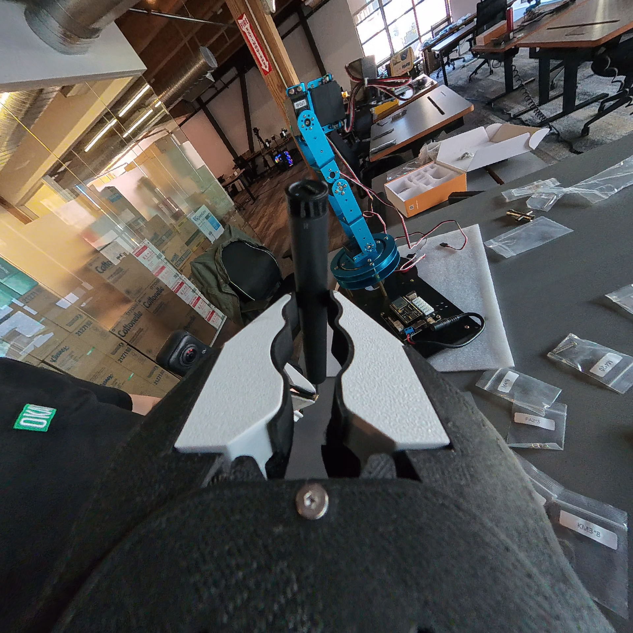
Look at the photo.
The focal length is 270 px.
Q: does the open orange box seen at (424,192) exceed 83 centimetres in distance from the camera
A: yes
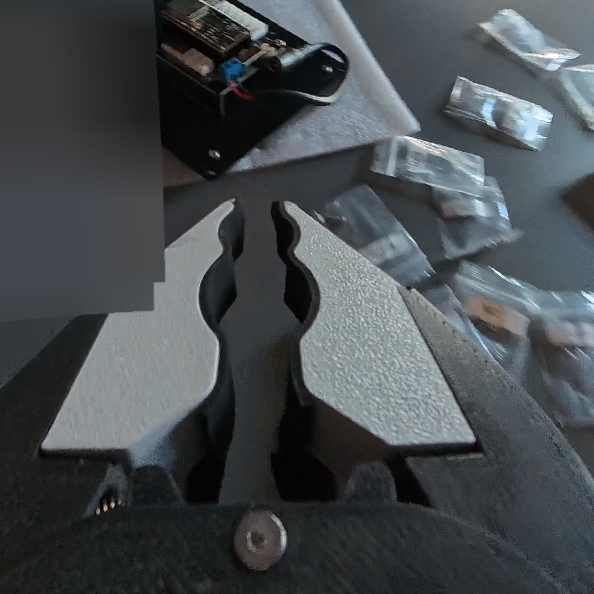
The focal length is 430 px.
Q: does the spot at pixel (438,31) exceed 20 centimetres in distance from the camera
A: yes
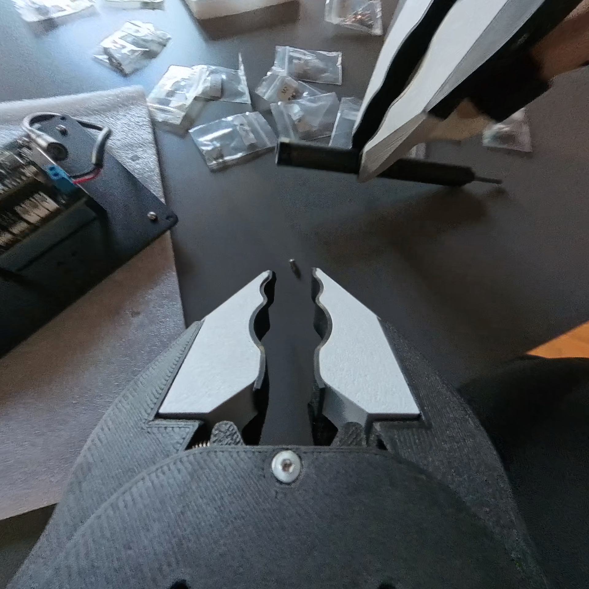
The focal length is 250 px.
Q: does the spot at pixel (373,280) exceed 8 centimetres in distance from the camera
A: yes
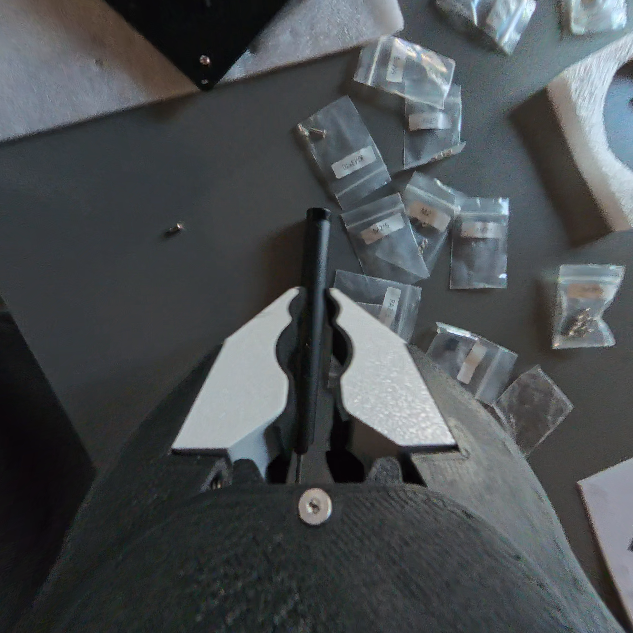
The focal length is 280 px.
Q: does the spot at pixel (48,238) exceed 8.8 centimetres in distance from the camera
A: yes
